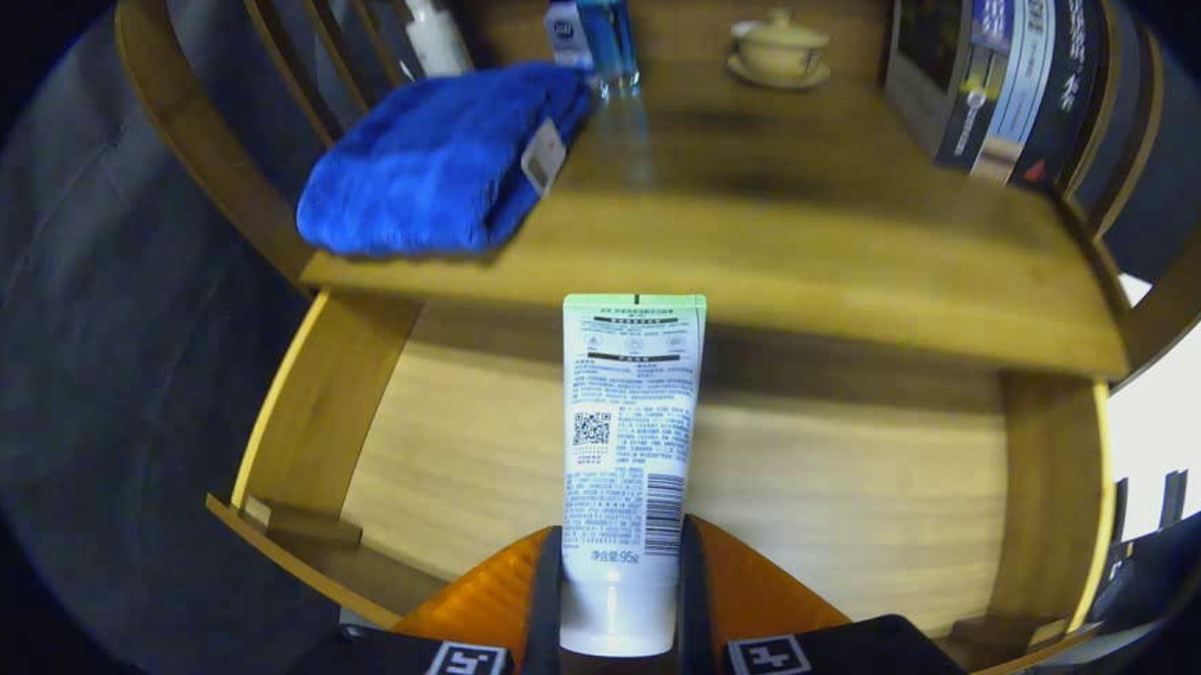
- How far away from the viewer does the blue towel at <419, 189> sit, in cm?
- about 20.8 cm
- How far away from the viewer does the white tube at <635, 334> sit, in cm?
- about 12.7 cm
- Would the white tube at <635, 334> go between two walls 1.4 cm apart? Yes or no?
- no
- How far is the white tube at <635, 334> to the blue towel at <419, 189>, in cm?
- about 16.4 cm
